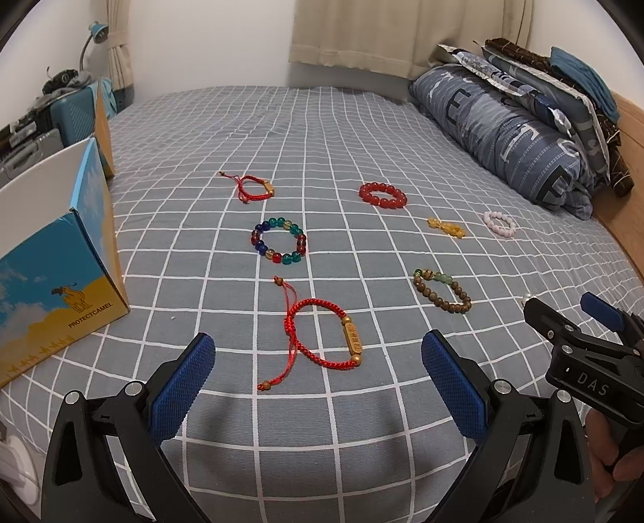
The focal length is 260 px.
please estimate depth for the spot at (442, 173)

52.8 cm

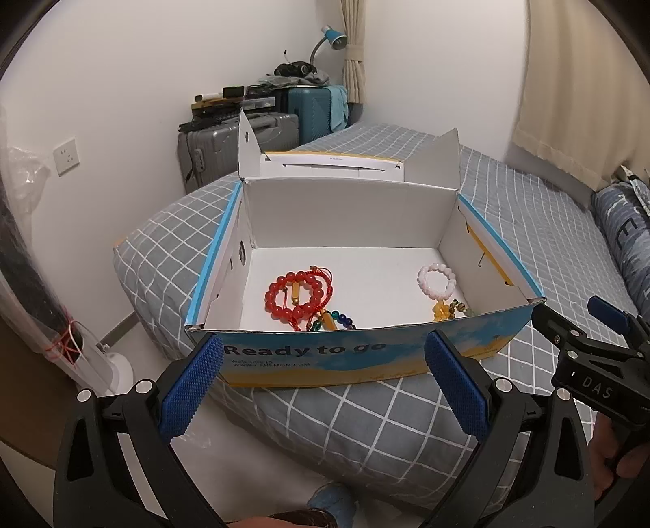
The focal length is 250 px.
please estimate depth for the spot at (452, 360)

8.2 cm

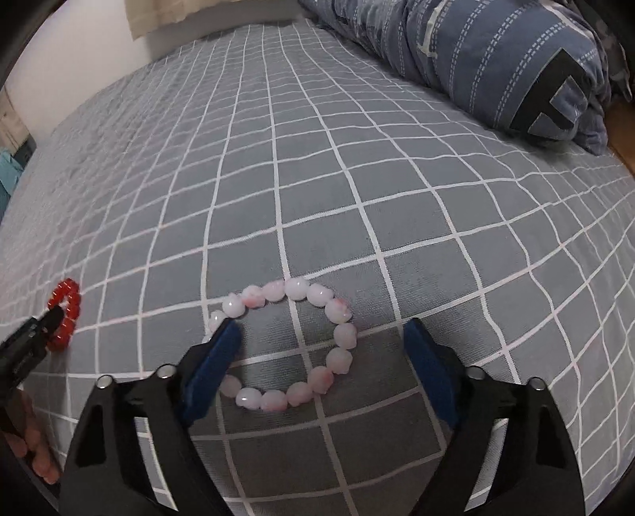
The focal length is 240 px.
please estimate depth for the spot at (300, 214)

14.8 cm

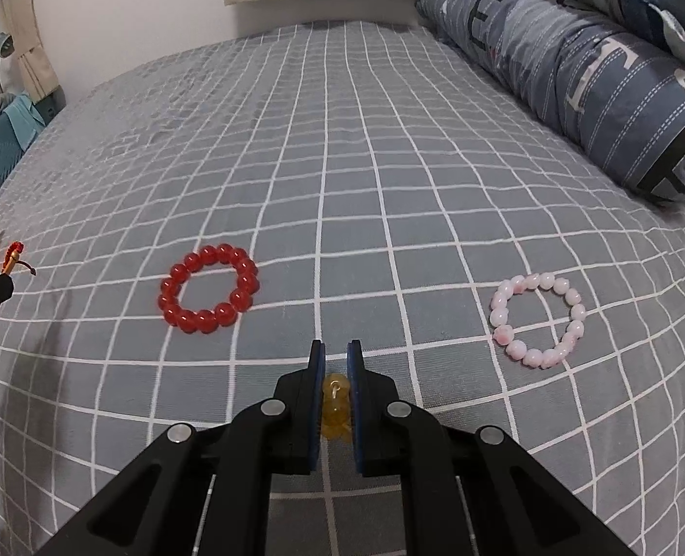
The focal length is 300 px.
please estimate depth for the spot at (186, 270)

20.0 cm

